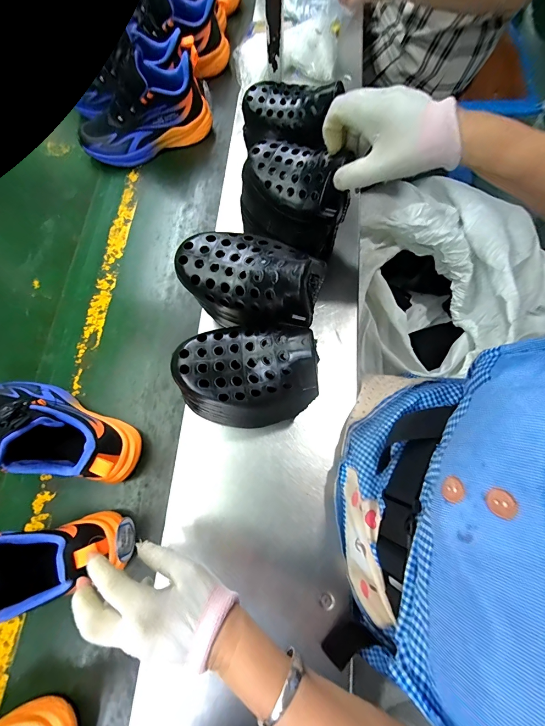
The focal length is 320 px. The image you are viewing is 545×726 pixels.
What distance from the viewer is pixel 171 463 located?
1.458 feet

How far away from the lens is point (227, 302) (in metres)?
0.32

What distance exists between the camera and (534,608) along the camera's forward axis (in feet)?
0.54

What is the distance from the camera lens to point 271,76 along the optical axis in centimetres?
48.5

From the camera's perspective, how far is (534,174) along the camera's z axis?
30.6cm

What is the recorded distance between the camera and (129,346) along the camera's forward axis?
51.1cm

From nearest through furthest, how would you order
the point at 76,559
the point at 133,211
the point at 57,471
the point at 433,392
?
the point at 76,559
the point at 57,471
the point at 433,392
the point at 133,211

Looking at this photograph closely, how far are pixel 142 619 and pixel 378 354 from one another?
0.68 metres

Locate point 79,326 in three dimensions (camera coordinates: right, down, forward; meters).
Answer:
(-0.309, -0.059, 0.520)

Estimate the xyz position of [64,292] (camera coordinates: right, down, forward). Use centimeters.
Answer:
(-34.6, -11.7, 53.9)

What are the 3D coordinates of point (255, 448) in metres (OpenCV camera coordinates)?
(-0.022, 0.114, 0.432)

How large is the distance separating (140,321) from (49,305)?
0.16 meters

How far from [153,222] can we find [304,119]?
316mm

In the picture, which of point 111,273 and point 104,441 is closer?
point 104,441

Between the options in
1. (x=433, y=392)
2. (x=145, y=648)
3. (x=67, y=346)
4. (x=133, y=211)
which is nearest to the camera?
(x=145, y=648)

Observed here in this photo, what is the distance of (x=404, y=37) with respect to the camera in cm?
75.9

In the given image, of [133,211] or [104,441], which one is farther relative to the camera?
[133,211]

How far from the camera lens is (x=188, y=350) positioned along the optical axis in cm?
31.9

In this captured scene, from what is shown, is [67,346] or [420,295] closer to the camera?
[67,346]

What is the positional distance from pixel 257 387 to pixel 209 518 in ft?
0.68

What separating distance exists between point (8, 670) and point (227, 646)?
0.33m

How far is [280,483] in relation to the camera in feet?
1.38

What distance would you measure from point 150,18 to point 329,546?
951 mm
